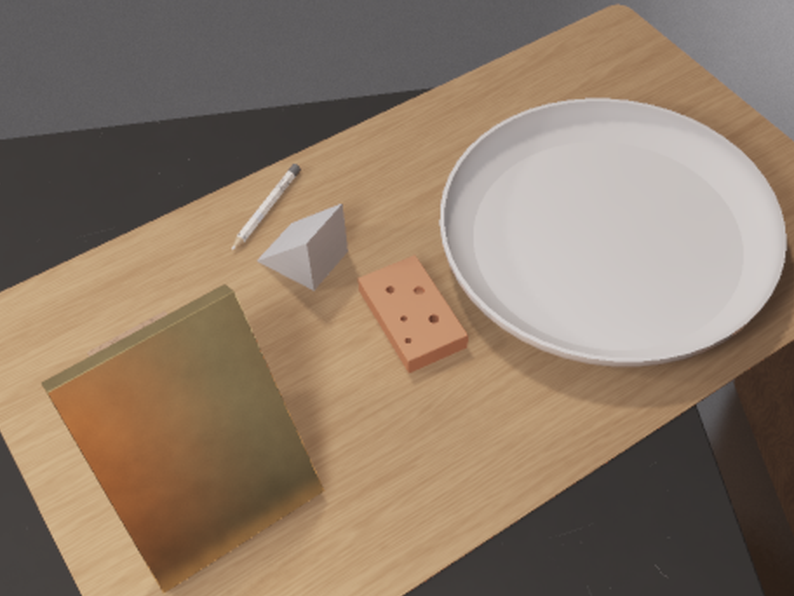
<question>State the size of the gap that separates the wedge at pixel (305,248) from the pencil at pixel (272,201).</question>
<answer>~2 centimeters</answer>
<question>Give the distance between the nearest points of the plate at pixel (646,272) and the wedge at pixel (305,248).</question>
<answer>~8 centimeters</answer>
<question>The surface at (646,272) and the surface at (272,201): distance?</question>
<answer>~32 centimeters</answer>
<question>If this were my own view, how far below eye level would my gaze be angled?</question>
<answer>~53°</answer>
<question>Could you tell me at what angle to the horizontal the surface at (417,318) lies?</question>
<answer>~1°</answer>
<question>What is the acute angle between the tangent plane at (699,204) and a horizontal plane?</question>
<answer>~0°</answer>
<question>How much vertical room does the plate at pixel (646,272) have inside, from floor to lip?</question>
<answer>~3 centimeters</answer>
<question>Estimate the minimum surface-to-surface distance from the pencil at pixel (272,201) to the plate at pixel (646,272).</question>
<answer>~14 centimeters</answer>
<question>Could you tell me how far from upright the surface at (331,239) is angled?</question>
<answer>~0°</answer>
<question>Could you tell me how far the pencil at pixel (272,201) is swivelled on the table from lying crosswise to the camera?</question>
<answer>~62°</answer>
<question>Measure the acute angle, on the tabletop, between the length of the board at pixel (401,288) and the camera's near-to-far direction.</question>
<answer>~24°</answer>
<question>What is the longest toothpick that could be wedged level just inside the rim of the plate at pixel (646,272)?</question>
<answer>~27 centimeters</answer>
